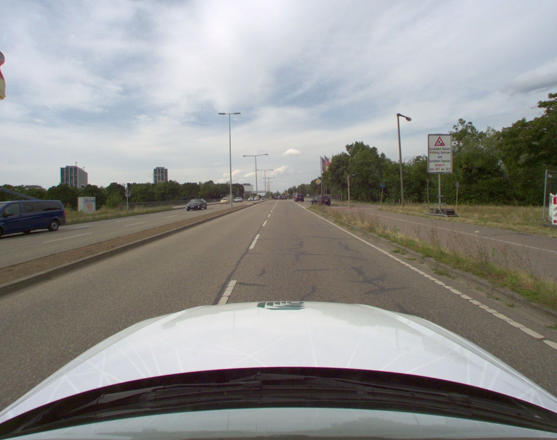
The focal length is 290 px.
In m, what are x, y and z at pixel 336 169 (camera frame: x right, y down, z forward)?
(9.74, -8.54, 48.01)

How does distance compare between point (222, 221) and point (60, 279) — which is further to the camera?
point (222, 221)

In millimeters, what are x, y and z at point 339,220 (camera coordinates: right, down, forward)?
(3157, -12, 14910)

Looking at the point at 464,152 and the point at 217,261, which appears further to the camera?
the point at 464,152

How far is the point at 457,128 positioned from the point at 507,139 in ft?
79.9

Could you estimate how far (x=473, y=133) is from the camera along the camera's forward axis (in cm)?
4205

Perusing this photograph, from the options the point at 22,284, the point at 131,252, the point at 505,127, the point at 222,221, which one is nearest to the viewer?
the point at 22,284

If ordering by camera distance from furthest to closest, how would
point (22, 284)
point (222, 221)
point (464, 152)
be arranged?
point (464, 152) > point (222, 221) > point (22, 284)

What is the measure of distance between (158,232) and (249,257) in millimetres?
5784

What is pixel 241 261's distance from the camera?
6792 mm

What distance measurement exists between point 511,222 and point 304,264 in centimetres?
969

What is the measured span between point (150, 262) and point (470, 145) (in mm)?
40101

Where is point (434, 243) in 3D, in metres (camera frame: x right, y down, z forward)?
(4.03, 0.58, 7.53)

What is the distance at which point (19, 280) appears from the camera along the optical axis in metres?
5.17

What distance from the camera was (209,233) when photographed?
11826 millimetres

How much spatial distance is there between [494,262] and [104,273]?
7.25 m

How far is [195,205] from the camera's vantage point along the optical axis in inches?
1424

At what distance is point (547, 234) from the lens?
326 inches

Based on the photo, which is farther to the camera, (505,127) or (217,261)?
(505,127)

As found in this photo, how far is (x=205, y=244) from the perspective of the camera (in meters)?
9.13

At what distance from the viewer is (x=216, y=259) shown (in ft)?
23.5

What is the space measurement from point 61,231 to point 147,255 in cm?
1274

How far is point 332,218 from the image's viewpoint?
17143 millimetres
